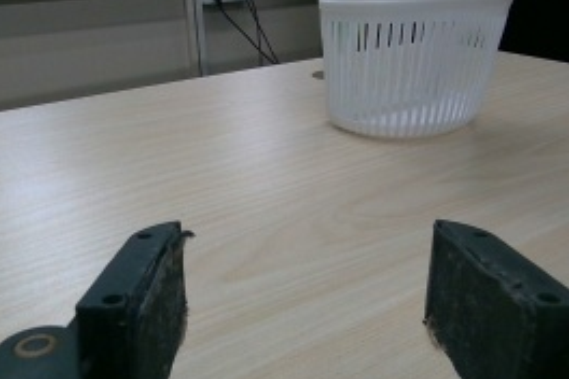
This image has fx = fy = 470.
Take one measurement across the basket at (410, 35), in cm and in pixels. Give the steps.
Actual size ≈ 12.9 cm
Edge pixels: (321, 27), (488, 76)
Size in the image = √((488 − 321)² + (76 − 27)²) = 174 px
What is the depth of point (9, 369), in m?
0.062
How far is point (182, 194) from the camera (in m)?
0.284
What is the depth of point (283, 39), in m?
1.844
